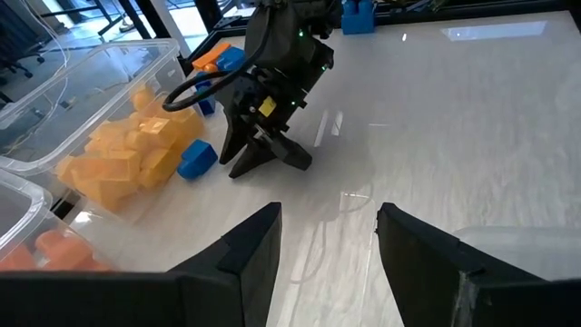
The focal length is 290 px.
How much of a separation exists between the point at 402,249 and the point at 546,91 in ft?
1.505

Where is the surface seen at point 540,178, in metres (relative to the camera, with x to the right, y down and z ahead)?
(0.270, 0.013, 0.317)

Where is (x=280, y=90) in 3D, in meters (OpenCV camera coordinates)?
(-0.015, -0.091, 0.354)

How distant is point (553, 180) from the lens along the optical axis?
31.2 cm

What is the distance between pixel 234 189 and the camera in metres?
0.411

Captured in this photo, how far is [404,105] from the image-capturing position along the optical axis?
439 millimetres

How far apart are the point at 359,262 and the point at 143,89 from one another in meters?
0.340

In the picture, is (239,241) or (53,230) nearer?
(239,241)

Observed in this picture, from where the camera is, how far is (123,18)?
142.33 inches

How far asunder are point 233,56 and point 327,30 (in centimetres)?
31.5

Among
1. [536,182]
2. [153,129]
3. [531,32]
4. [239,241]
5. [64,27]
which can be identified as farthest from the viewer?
[64,27]

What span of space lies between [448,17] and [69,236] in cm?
68.6

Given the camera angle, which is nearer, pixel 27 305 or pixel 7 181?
pixel 27 305

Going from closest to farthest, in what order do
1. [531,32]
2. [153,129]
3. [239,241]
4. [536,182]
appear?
[239,241] → [536,182] → [153,129] → [531,32]

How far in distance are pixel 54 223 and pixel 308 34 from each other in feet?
1.035

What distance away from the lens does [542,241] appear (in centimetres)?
27.7

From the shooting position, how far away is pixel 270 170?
418 millimetres

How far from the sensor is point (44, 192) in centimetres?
26.0

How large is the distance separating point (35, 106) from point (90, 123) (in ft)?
0.543

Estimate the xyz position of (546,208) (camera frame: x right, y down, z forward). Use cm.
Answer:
(25.8, 4.3, 29.5)

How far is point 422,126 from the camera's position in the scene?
1.324 feet

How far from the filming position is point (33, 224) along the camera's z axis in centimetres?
24.1

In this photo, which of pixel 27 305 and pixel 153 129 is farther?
pixel 153 129
